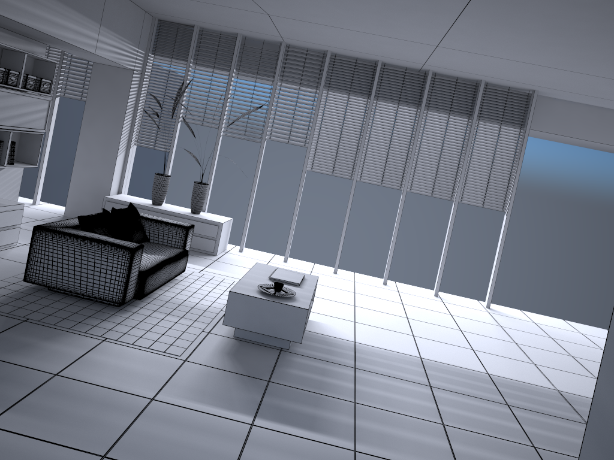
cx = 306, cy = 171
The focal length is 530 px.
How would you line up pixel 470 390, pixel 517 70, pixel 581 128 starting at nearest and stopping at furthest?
pixel 470 390
pixel 517 70
pixel 581 128

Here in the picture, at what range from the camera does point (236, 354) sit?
13.0 feet

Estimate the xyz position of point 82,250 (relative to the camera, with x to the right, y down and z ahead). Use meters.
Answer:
(-1.84, 0.65, 4.32)

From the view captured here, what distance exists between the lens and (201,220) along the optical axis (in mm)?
7020

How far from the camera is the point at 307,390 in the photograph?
363cm

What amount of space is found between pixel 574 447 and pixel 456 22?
3534 mm

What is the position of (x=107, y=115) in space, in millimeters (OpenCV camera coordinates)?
(-2803, -780, 7431)

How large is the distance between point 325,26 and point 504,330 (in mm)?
4160

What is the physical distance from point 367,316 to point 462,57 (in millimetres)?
3172

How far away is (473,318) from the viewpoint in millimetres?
6553

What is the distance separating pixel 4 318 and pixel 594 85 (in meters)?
6.41

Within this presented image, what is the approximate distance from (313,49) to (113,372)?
5372 millimetres

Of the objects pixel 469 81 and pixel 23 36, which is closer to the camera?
pixel 23 36

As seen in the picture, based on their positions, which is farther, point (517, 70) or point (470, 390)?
point (517, 70)

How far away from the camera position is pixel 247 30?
7.19 m

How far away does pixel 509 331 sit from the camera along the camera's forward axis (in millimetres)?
6291

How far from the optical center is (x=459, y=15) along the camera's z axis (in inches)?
183

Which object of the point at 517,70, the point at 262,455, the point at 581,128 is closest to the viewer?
the point at 262,455

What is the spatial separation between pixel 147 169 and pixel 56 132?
4.84 metres

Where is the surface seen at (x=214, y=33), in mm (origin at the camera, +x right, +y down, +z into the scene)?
(-1345, -1997, 7670)

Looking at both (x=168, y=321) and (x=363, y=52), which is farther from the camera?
(x=363, y=52)

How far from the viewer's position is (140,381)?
129 inches

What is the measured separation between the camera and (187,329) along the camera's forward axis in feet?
14.0
